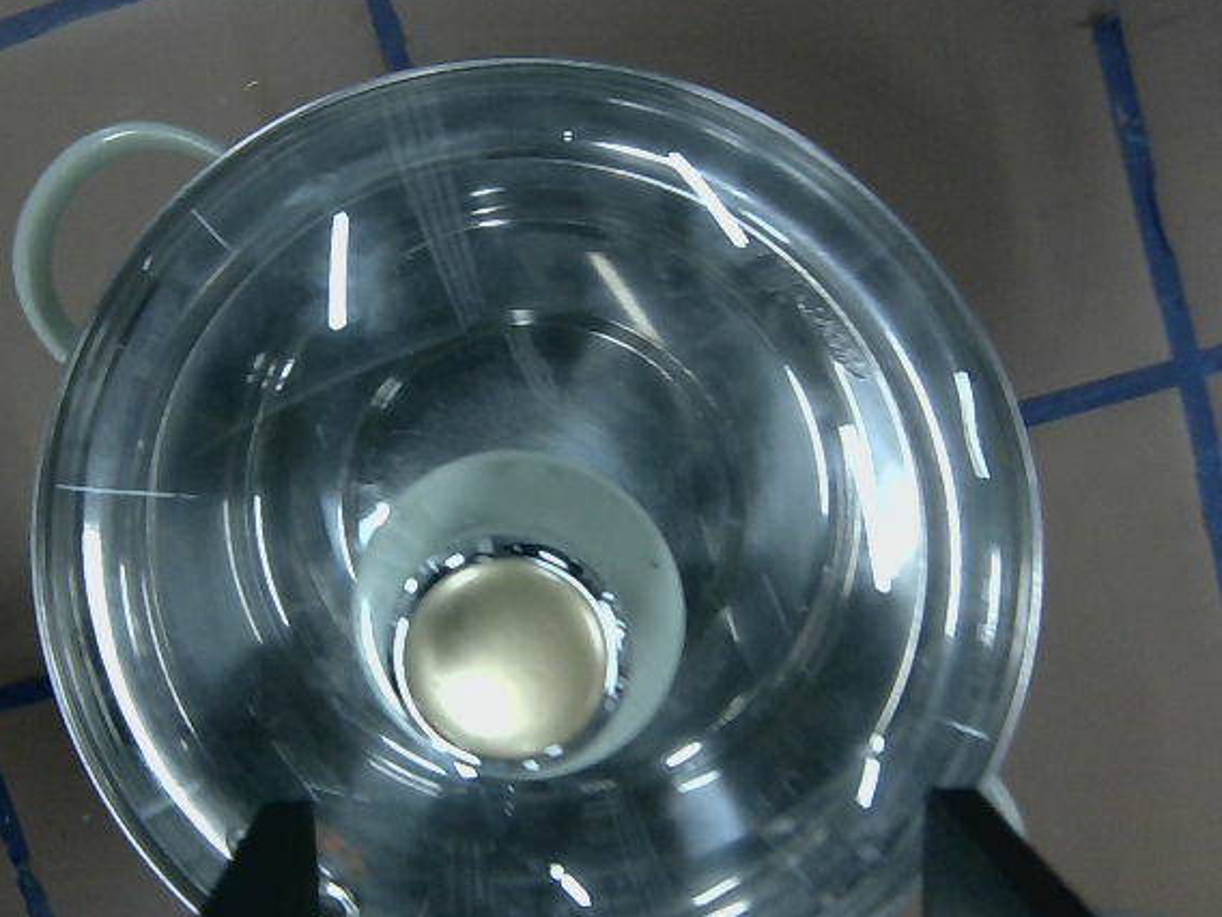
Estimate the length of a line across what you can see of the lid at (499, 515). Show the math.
True span ≈ 24.0 cm
Opposite edges: (33, 515), (1038, 515)
Apparent span = 1038 - 33 = 1005 px
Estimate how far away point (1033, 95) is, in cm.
34.8
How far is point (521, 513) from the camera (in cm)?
19.5
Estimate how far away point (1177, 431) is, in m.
0.360
